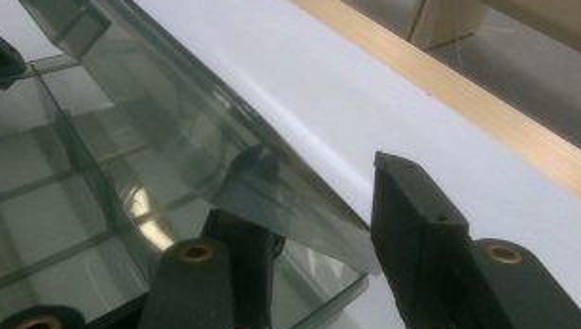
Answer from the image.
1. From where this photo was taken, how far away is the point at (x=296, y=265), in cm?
20.0 centimetres
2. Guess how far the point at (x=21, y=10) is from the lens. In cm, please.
32.4 centimetres
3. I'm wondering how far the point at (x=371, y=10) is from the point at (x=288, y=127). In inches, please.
75.9 inches
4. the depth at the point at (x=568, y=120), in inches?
62.5 inches
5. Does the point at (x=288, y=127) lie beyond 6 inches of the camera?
Yes
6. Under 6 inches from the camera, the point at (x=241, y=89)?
No
